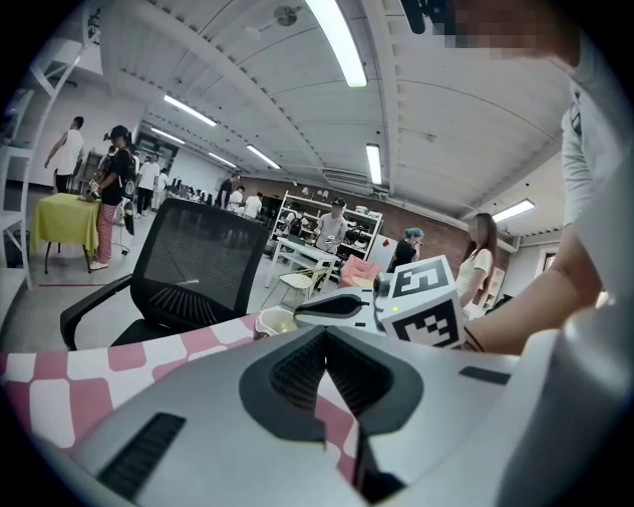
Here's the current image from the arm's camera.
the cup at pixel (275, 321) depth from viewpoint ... 31cm.
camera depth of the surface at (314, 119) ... 217cm.
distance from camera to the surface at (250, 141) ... 354cm.
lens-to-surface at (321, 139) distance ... 270cm.
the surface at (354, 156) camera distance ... 292cm.
